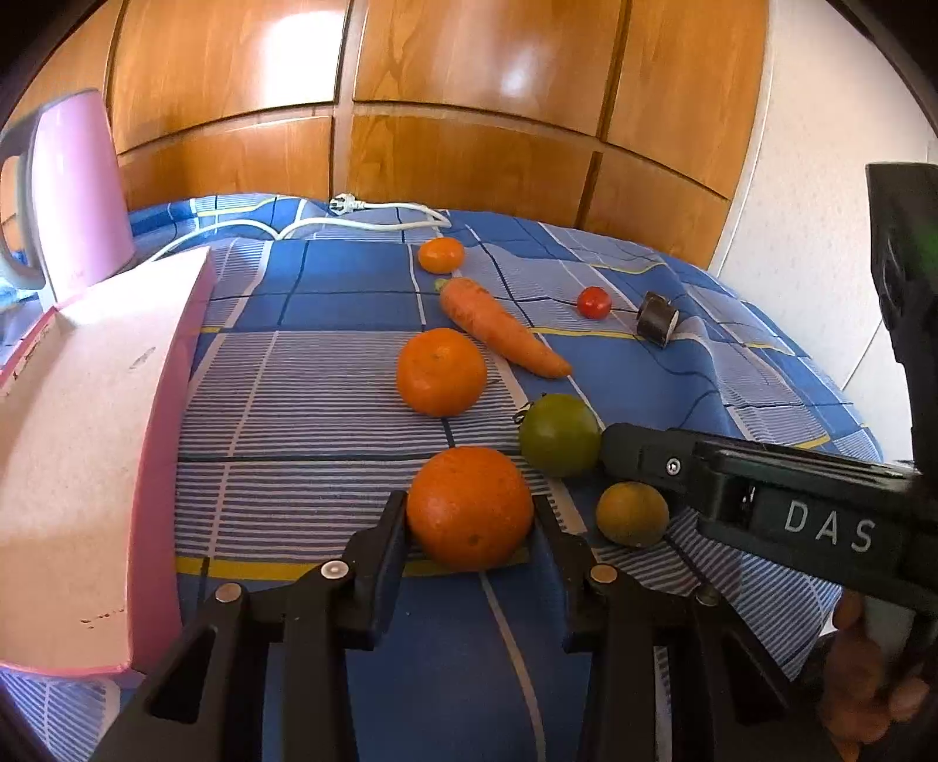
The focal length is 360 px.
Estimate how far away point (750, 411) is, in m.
0.214
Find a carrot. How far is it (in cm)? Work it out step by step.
Position in the image: (467, 302)
Edge pixels: (489, 347), (515, 318)
Size in the image = sqrt((515 - 489)^2 + (347 - 318)^2) = 39 px
Actual size ≈ 2.4 cm
Depth = focal length * actual size / size in the image = 360 * 2.4 / 39 = 22.2 cm
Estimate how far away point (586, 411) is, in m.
0.142
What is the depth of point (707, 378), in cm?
20.0
